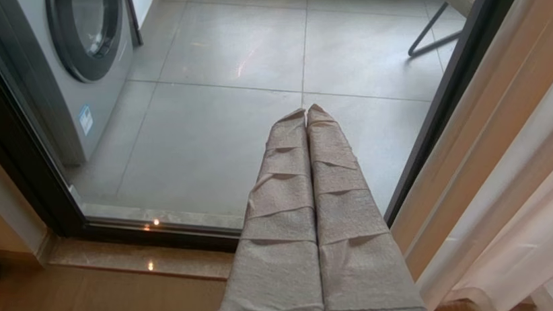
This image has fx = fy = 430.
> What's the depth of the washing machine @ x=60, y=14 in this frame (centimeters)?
109.6 centimeters.
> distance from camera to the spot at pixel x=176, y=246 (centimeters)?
125.1 centimeters.
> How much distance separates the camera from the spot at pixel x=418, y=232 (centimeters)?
69.9 centimeters.
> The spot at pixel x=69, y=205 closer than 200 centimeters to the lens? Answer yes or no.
Yes.
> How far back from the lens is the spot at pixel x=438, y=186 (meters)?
0.614 meters.
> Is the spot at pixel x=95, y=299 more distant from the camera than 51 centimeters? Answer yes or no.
Yes.
